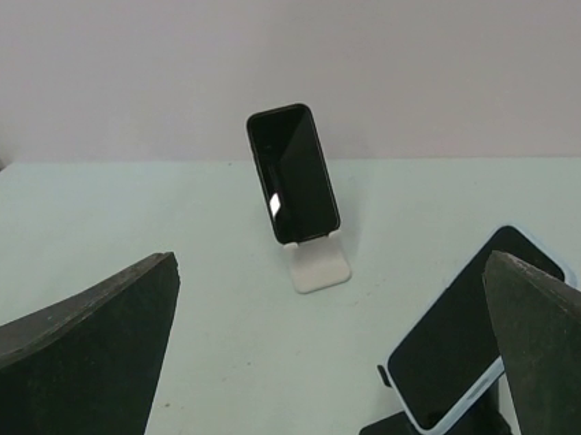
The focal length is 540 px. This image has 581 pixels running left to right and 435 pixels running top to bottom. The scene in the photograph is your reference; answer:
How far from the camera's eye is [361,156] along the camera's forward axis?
2.656 ft

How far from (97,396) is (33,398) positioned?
23 mm

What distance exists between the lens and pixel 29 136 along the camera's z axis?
0.992 metres

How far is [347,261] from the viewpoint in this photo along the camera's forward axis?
632 millimetres

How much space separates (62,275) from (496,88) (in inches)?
24.47

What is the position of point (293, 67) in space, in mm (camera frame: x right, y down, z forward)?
(5, -211, 752)

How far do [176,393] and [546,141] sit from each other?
563 mm

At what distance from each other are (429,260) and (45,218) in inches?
23.34

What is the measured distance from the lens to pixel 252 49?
0.755 metres

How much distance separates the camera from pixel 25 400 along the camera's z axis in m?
0.082

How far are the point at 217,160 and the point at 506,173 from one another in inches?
17.94

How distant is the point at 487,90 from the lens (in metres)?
0.689

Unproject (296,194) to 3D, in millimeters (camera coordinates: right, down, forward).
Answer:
(8, -25, 592)

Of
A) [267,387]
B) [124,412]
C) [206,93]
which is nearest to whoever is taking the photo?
[124,412]

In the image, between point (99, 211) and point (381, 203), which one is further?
point (99, 211)

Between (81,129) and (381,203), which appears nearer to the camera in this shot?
(381,203)

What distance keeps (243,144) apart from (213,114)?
0.066 m

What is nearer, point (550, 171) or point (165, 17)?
point (550, 171)

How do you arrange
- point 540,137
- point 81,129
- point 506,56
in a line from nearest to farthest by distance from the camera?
point 506,56
point 540,137
point 81,129

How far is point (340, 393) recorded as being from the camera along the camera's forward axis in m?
0.491

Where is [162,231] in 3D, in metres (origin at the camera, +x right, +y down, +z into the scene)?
(-0.176, 0.020, 0.760)

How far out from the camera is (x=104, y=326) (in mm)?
108

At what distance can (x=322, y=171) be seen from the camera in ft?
1.939
